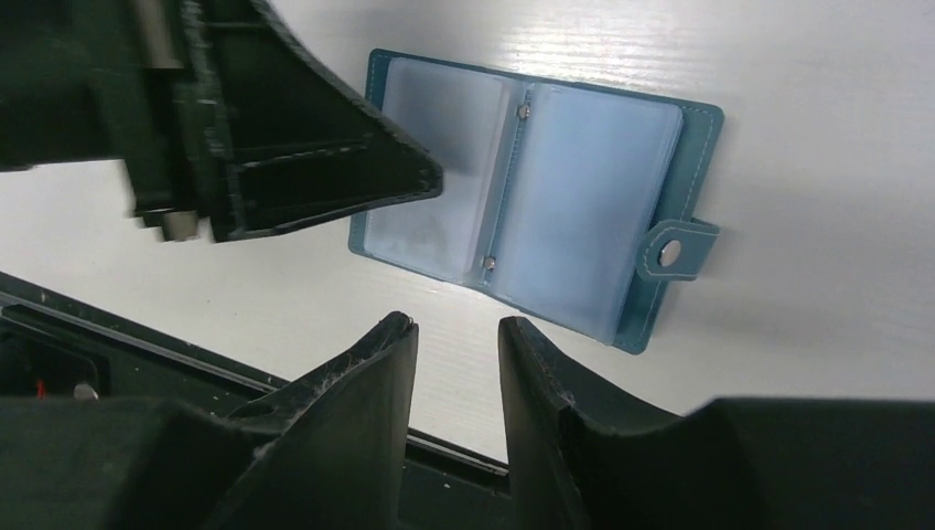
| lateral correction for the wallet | right |
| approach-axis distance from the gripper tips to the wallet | 6.4cm |
